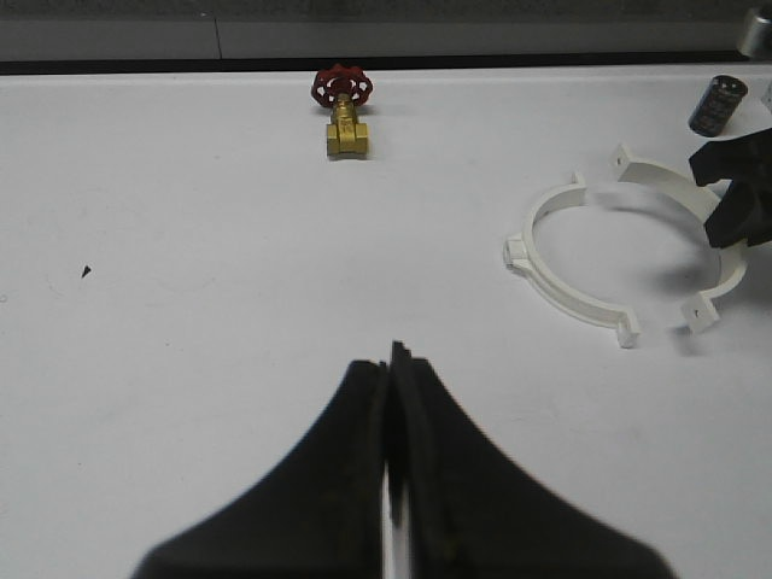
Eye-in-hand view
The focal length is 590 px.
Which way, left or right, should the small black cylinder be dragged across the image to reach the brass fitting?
left
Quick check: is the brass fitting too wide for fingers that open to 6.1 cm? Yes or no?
no
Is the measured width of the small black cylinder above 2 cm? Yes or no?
yes
